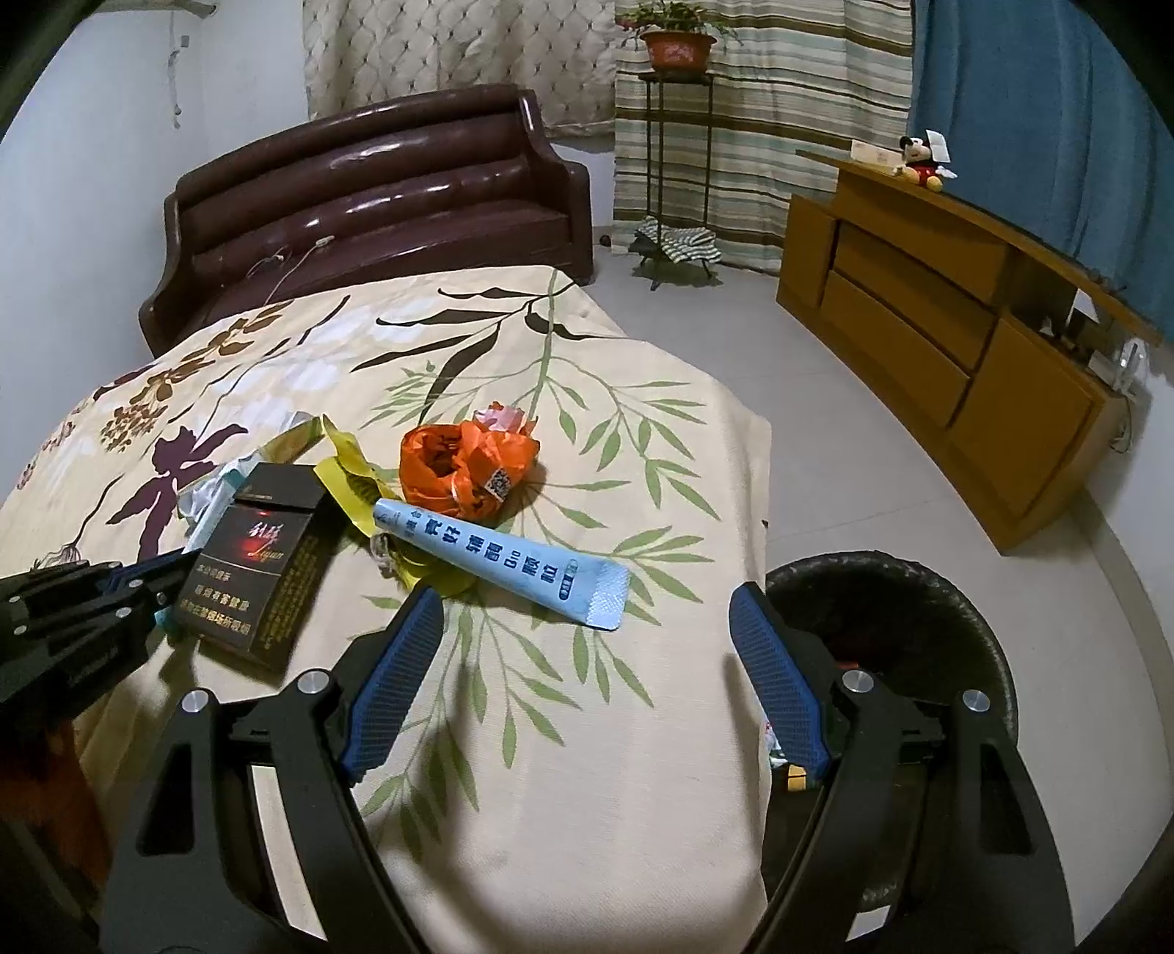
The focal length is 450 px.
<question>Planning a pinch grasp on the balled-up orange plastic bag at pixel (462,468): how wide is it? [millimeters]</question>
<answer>About 38 millimeters across.</answer>
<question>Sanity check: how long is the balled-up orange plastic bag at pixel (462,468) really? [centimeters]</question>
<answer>I'd guess 5.6 centimeters.</answer>
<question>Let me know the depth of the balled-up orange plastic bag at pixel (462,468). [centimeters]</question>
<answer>Depth: 16.4 centimeters.</answer>
